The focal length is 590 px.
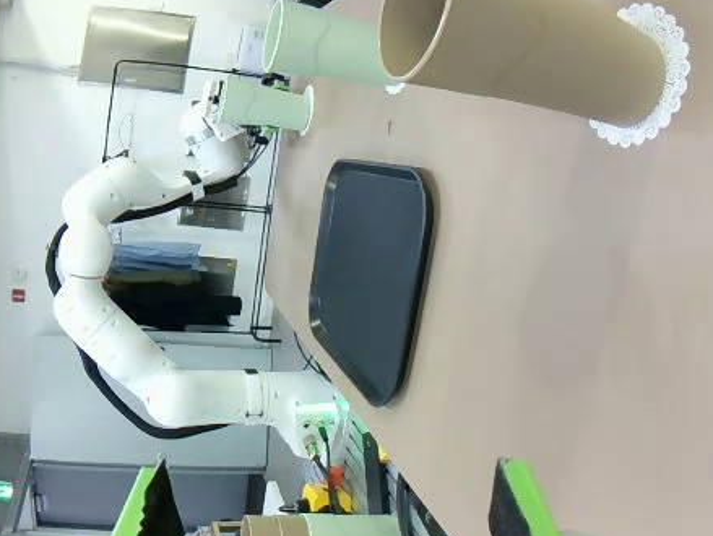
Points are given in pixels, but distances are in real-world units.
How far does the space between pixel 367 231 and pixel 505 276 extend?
0.982 ft

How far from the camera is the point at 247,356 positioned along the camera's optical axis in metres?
4.740

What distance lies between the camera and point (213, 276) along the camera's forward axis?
452.6 cm

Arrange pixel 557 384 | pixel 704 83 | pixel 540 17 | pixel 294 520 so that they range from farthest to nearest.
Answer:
pixel 294 520, pixel 557 384, pixel 704 83, pixel 540 17

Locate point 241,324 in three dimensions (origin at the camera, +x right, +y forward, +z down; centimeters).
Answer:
(-92.6, 468.1, 44.7)

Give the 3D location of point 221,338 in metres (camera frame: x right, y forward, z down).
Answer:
(-1.083, 4.650, 0.563)

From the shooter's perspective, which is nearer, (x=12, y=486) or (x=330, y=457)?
(x=330, y=457)

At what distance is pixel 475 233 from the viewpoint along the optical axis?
0.509 metres

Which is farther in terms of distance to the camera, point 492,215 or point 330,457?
point 330,457

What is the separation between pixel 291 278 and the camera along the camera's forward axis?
106.7cm

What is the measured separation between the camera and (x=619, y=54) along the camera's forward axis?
0.957 ft

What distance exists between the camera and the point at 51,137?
4.111 m

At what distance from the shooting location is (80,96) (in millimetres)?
4152

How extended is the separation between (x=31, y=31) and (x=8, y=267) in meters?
1.895

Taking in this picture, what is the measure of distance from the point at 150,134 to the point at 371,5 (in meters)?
3.981

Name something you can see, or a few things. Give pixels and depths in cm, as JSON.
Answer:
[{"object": "brown cup", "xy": [530, 38], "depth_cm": 26.6}]

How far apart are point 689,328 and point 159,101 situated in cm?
462.0

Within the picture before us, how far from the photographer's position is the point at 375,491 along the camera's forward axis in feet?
3.114
